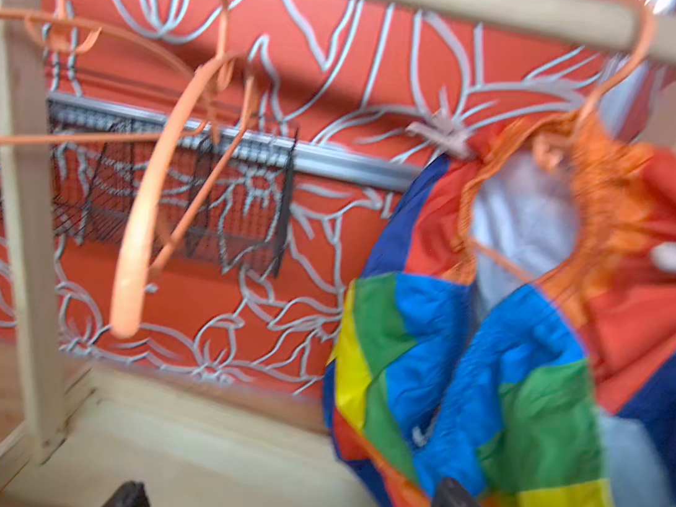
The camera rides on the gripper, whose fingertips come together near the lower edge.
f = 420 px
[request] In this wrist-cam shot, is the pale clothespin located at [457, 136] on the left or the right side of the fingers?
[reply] Right
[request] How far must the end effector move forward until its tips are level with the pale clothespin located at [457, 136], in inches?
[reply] About 14.3 inches
